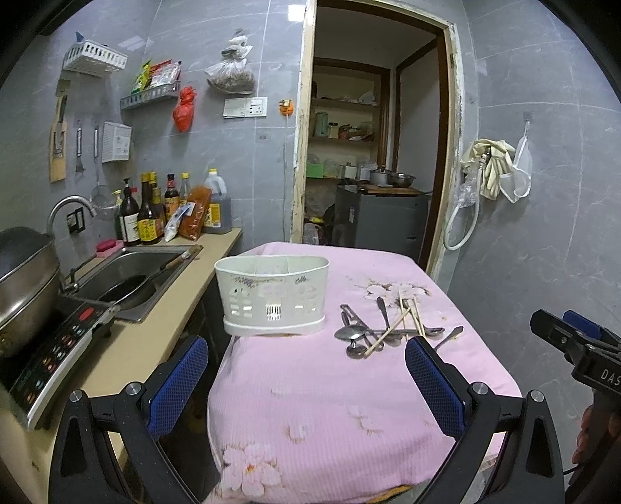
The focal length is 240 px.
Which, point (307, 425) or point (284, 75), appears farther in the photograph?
point (284, 75)

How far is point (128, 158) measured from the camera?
0.684 m

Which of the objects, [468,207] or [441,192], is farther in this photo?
[441,192]

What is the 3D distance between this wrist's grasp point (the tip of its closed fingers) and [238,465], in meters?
0.200

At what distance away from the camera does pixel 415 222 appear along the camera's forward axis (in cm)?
140.2

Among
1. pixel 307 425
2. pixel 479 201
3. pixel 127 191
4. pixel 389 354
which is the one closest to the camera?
pixel 307 425

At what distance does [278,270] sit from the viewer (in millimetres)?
433

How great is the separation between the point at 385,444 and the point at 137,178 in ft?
3.956

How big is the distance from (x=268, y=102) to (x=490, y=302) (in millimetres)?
1234

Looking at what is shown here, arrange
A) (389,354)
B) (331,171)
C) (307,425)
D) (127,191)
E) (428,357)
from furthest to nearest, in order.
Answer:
(331,171) > (127,191) > (389,354) > (307,425) > (428,357)

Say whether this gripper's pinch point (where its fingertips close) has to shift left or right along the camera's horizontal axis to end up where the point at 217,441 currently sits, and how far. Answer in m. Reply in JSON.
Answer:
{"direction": "left", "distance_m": 0.107}

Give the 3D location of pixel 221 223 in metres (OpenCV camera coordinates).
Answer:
(-0.321, -0.177, 0.853)

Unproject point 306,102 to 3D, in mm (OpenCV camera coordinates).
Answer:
(-2, -659, 772)

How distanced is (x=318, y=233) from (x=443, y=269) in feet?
3.604

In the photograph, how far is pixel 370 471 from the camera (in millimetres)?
177

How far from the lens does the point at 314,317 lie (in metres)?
0.416

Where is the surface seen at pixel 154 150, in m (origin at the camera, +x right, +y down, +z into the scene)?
(-0.652, -0.518, 0.779)

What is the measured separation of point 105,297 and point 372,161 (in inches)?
88.75

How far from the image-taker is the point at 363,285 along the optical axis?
593 millimetres

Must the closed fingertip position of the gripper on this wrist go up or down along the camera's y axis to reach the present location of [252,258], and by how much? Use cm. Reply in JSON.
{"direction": "up", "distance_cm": 5.7}

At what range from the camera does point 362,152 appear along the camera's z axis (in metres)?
2.082

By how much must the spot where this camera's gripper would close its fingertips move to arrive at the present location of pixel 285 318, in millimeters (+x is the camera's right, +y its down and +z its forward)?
(-36, 45, 267)

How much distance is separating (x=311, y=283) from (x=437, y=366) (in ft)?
1.001

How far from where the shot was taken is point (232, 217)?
0.945 metres

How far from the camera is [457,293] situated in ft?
3.467

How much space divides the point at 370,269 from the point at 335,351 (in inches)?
13.80

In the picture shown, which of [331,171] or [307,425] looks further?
[331,171]
